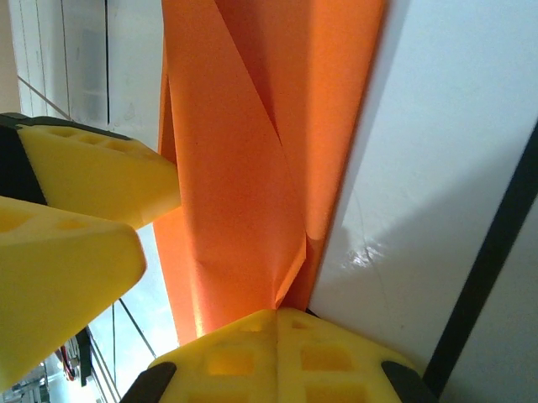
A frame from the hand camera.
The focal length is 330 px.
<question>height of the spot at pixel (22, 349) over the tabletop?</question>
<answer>around 6.0 cm</answer>
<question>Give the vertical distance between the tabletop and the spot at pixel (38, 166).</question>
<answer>around 4.5 cm</answer>
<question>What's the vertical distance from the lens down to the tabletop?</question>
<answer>around 6.2 cm</answer>
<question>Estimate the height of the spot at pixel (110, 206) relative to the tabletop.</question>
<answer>around 2.5 cm</answer>
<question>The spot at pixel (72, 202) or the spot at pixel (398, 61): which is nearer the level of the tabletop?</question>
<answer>the spot at pixel (398, 61)</answer>
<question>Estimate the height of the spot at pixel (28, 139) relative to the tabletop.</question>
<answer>around 4.7 cm</answer>
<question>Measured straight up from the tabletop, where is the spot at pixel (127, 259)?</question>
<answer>around 3.8 cm</answer>
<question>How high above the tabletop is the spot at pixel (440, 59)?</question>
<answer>around 0.0 cm</answer>
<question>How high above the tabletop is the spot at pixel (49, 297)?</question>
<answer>around 5.4 cm</answer>
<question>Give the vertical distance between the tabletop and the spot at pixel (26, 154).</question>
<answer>around 4.8 cm</answer>
